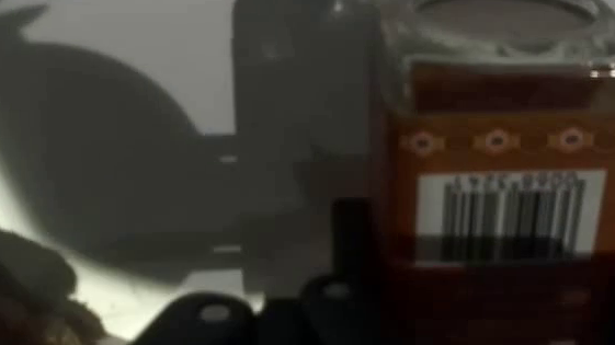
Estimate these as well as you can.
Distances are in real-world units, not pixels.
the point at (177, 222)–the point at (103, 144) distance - 1.0 inches
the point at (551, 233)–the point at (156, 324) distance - 2.6 inches
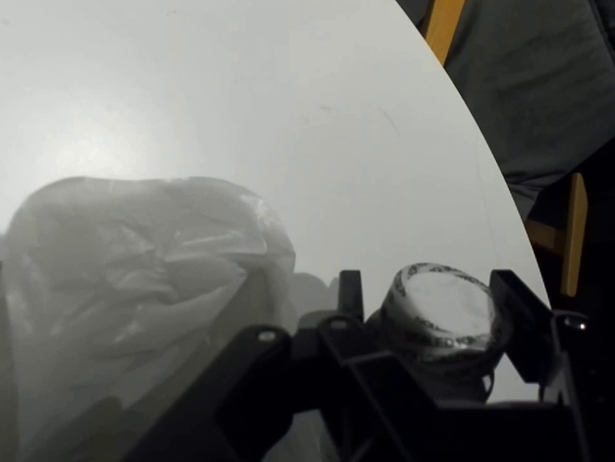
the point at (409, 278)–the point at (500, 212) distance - 14.7 inches
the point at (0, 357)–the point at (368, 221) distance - 8.7 inches
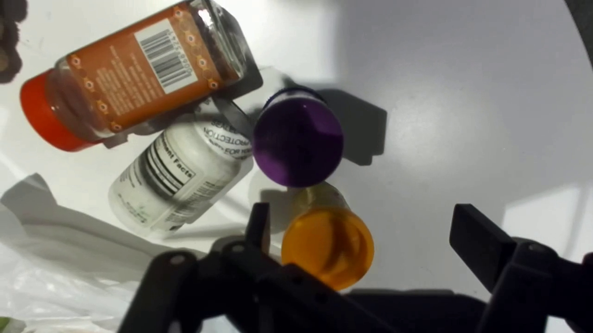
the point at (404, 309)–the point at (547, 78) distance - 7.7 inches
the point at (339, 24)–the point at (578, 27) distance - 5.5 inches
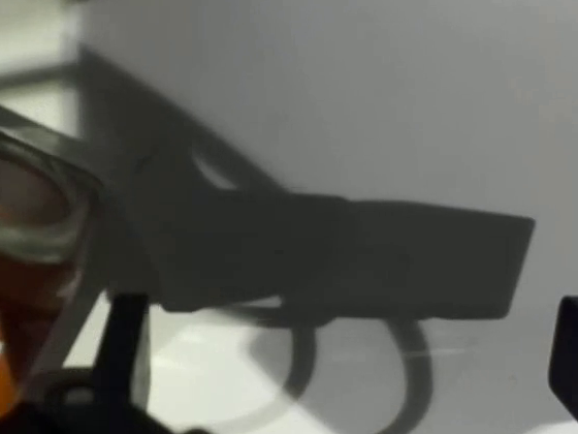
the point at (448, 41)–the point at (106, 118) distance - 2.9 inches
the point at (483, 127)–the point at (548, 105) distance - 0.6 inches
